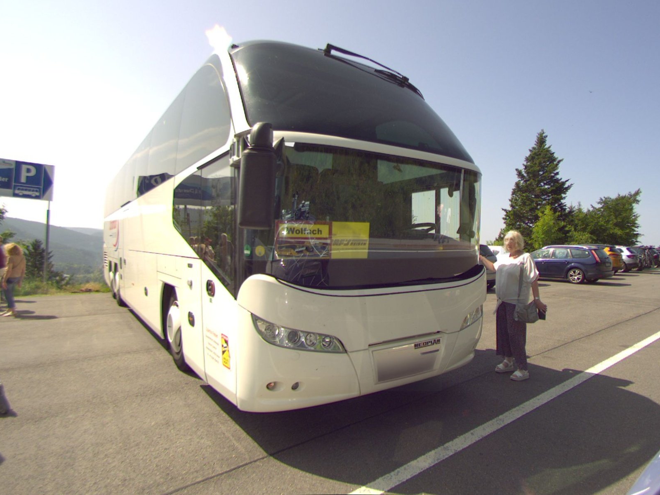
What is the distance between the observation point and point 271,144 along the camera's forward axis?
8.18 ft

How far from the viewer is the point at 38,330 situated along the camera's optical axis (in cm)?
739

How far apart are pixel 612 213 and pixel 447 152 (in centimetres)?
6453

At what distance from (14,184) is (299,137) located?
1555 centimetres

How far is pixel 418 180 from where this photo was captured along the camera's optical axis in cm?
477

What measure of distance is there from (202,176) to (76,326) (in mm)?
5122

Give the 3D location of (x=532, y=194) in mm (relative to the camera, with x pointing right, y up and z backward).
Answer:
(17483, 4434, -34487)

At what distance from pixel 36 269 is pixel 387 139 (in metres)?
14.5

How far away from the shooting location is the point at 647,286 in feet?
47.6

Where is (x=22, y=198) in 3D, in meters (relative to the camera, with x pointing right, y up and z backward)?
(-10.43, 1.62, -14.42)

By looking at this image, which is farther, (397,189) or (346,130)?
(397,189)

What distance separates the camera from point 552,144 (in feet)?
113

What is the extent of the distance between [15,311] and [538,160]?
3712cm

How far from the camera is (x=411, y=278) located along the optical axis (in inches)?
133

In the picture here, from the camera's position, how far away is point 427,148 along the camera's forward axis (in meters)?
3.36

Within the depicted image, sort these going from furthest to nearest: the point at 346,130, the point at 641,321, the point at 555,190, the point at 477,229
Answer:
the point at 555,190
the point at 641,321
the point at 477,229
the point at 346,130

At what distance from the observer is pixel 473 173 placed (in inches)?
148

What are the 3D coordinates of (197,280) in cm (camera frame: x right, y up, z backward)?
(-127, -31, -402)

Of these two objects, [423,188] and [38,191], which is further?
[38,191]

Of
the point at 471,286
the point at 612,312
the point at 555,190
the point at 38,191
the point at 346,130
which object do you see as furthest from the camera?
the point at 555,190

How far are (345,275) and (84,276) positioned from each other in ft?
48.4

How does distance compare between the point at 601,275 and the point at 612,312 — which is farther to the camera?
the point at 601,275

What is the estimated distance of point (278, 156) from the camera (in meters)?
2.43
